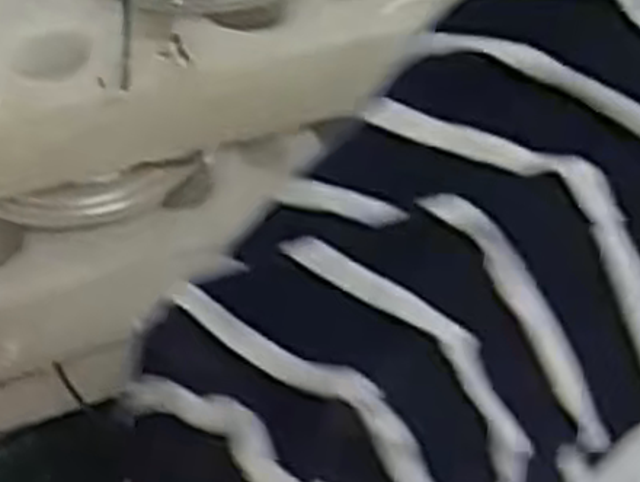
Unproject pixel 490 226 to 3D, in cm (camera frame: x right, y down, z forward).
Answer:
(2.8, -0.2, 19.0)

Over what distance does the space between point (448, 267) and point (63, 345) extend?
190mm

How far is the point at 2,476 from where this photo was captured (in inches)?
16.62

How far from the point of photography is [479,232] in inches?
7.54

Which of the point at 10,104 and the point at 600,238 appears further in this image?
the point at 10,104

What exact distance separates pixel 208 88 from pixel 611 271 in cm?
17.9

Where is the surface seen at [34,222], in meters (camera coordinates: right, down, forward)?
(-0.096, -0.007, 0.353)

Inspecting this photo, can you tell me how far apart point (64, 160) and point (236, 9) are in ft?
0.252

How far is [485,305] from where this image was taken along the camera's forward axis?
201 mm

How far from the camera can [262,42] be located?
0.359m

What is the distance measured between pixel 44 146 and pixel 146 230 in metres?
0.044

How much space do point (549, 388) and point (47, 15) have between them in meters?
0.239

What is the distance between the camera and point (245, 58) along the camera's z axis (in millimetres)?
361

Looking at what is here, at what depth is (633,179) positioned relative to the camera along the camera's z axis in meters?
0.215

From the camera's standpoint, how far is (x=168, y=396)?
18.4 cm

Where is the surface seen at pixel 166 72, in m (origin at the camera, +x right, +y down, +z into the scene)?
(-0.050, -0.055, 0.350)

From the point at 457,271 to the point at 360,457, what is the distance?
3.8 cm

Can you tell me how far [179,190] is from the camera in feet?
1.208

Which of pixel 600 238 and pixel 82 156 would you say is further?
pixel 82 156

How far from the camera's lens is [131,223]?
359mm
